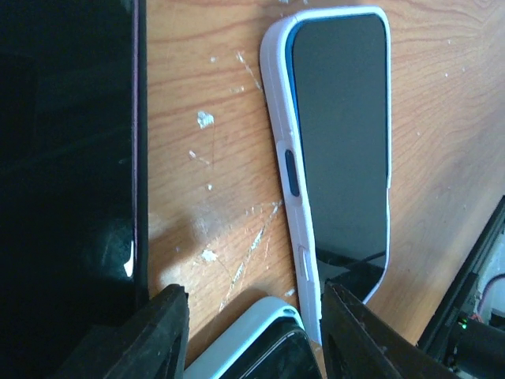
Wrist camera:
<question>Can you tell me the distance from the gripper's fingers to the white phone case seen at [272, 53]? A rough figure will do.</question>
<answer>~0.08 m</answer>
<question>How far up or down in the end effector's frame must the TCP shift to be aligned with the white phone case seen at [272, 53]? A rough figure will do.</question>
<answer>up: 0.07 m</answer>
